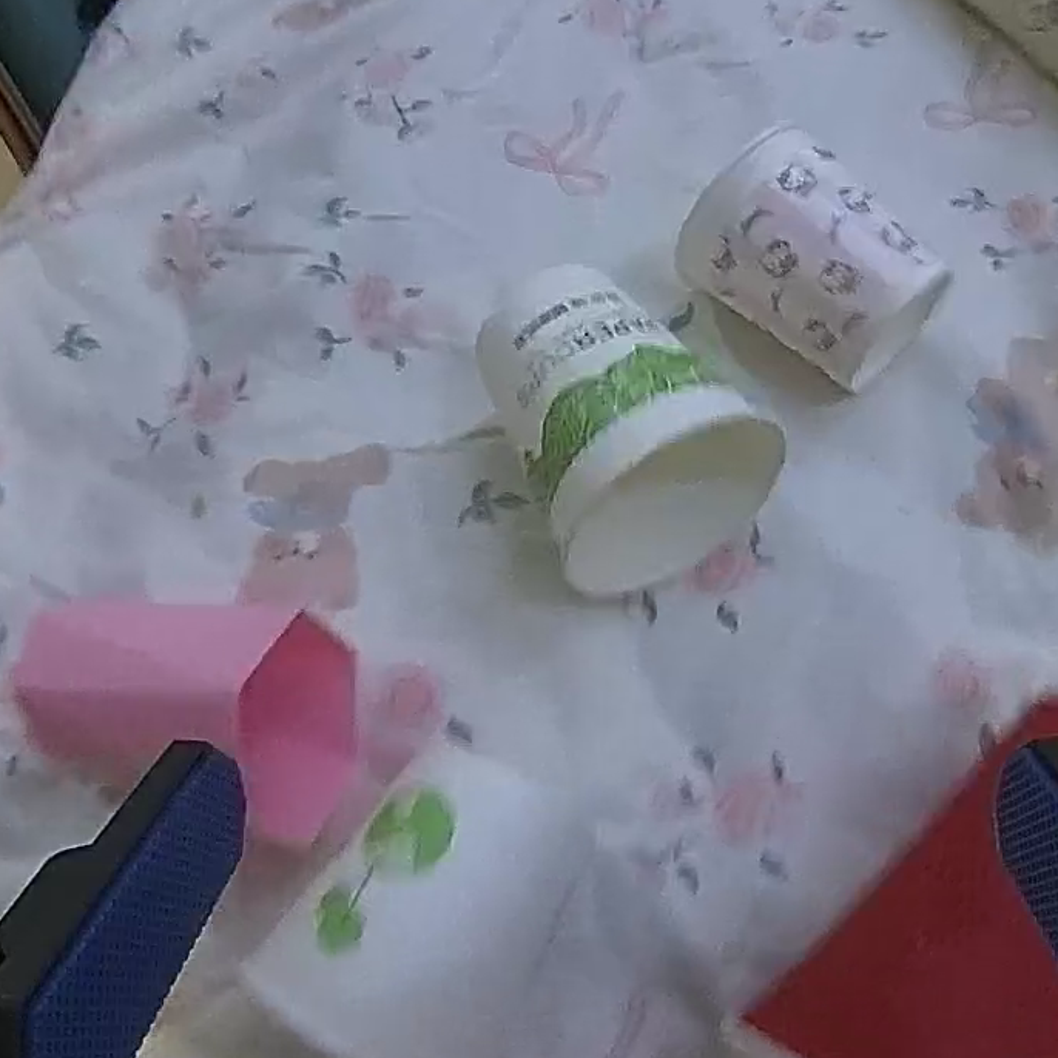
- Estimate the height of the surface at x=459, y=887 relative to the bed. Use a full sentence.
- The surface at x=459, y=887 is 5.3 cm above the bed.
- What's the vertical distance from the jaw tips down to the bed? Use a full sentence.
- To bring its tips level with the bed, the hand must descend 13.9 cm.
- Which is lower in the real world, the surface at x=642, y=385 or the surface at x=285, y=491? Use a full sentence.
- Of the surface at x=642, y=385 and the surface at x=285, y=491, the surface at x=285, y=491 is lower.
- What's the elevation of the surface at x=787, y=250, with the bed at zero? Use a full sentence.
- The surface at x=787, y=250 is 4.4 cm above the bed.
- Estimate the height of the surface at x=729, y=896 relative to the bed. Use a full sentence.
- The surface at x=729, y=896 is 0.0 cm above the bed.
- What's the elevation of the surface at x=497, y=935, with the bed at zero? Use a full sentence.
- The surface at x=497, y=935 is 4.6 cm above the bed.
